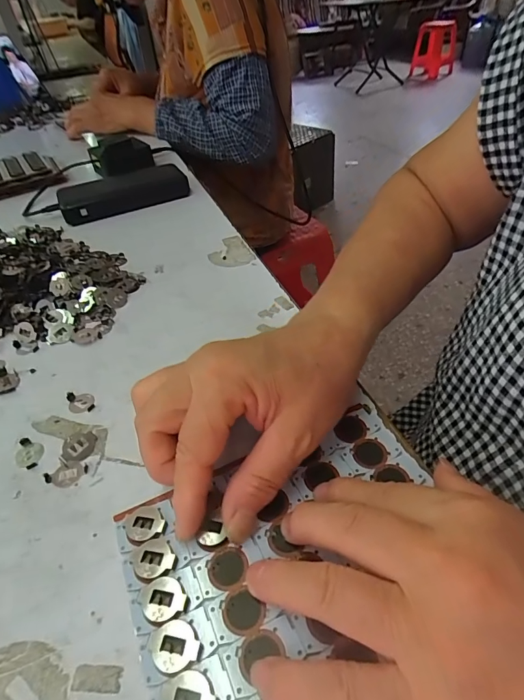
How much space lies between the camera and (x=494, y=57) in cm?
23.0

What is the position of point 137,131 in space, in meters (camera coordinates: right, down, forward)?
(-0.225, -0.396, 0.723)

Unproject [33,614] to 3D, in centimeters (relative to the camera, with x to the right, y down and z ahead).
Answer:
(-10.1, 11.7, 17.6)

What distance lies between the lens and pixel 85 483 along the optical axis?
0.729ft

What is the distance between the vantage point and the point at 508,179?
24.7 centimetres

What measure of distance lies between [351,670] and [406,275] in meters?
0.22

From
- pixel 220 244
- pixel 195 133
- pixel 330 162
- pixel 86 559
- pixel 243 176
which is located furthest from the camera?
pixel 330 162

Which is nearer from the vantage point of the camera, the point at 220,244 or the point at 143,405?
the point at 143,405

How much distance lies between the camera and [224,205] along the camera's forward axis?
0.83 meters

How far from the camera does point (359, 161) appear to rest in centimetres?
257.5

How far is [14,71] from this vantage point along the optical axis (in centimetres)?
89.2

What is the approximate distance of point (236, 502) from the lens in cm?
18.4

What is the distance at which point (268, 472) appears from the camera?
0.609 ft

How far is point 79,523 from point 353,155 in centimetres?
285.6

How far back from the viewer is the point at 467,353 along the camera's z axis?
240 mm

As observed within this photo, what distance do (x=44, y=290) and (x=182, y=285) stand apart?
123mm

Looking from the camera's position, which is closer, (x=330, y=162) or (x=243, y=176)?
(x=243, y=176)

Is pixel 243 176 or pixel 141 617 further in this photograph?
pixel 243 176

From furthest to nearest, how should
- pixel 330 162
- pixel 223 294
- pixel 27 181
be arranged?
pixel 330 162 > pixel 27 181 > pixel 223 294

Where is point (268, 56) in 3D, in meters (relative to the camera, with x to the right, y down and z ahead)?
(0.011, -0.477, 0.650)

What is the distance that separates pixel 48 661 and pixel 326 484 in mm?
138

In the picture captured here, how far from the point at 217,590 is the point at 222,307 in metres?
0.21

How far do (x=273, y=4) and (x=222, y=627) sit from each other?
0.87m
